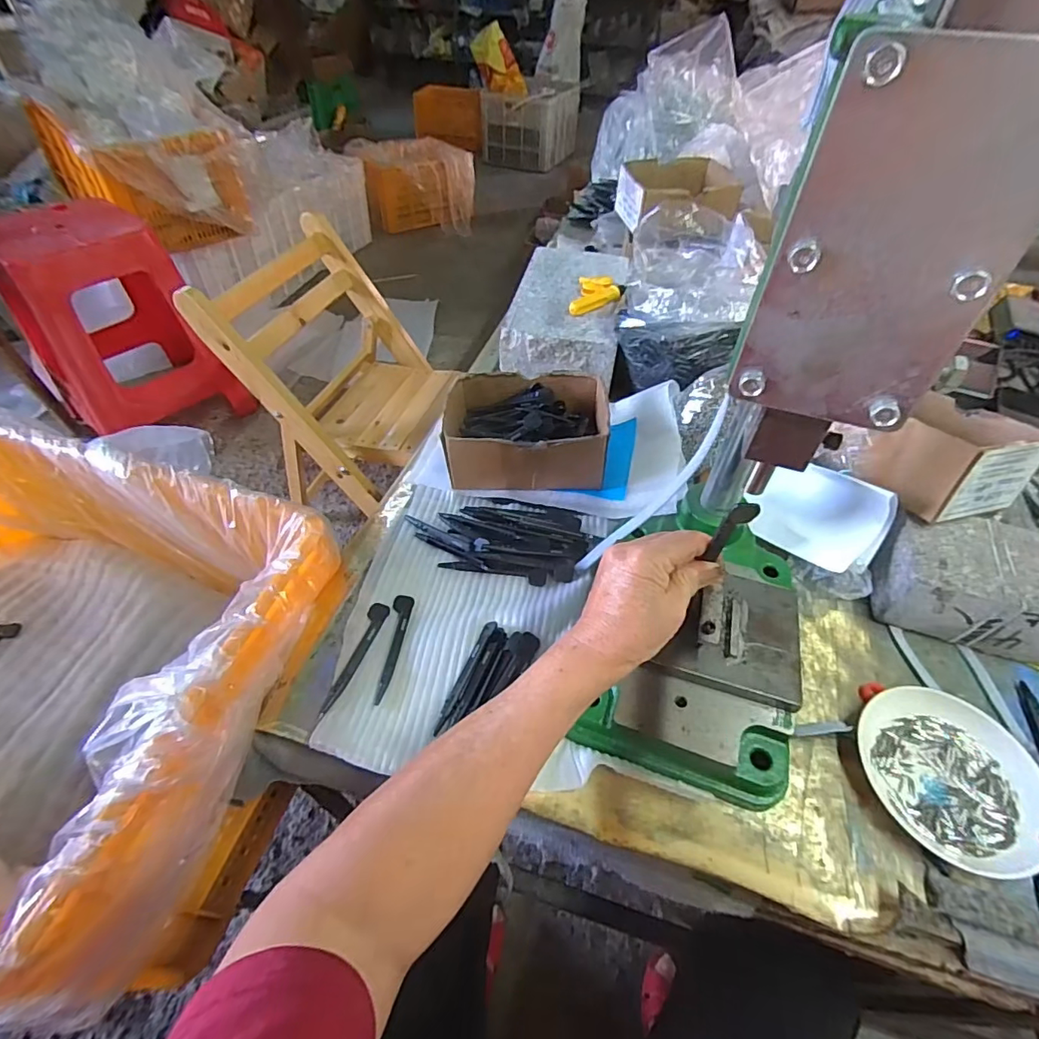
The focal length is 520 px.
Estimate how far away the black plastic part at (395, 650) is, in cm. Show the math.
Endpoints: (406, 595), (375, 705)
True size ≈ 9.4 cm
Size in the image = sqrt((406 - 375)^2 + (705 - 595)^2) = 114 px
Depth = focal length * true size / size in the image = 520 * 9.4 / 114 = 42.9 cm
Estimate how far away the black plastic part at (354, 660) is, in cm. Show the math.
Endpoints: (383, 604), (318, 716)
True size ≈ 10.3 cm
Size in the image = sqrt((383 - 318)^2 + (716 - 604)^2) = 129 px
Depth = focal length * true size / size in the image = 520 * 10.3 / 129 = 41.5 cm
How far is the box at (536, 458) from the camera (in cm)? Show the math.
Endpoints: (441, 431), (609, 431)
True size ≈ 18.0 cm
Size in the image = 609 - 441 = 168 px
Depth = focal length * true size / size in the image = 520 * 18.0 / 168 = 55.7 cm
